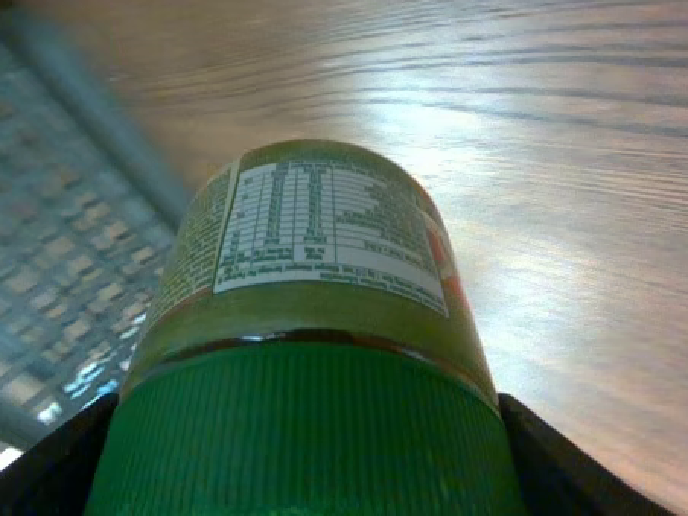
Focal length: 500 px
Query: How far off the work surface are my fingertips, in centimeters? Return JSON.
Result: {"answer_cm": 12.2}
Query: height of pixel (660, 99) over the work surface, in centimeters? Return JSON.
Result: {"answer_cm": 0.0}
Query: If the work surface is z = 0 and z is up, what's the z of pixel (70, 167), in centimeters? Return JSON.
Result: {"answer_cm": 7.6}
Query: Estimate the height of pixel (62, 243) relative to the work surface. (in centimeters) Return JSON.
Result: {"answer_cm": 12.8}
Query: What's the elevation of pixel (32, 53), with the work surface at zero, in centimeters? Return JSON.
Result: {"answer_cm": 3.4}
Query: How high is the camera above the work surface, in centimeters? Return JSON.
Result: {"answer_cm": 12.5}
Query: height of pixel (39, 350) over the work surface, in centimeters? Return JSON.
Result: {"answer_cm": 20.9}
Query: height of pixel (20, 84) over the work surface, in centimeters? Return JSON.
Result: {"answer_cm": 5.8}
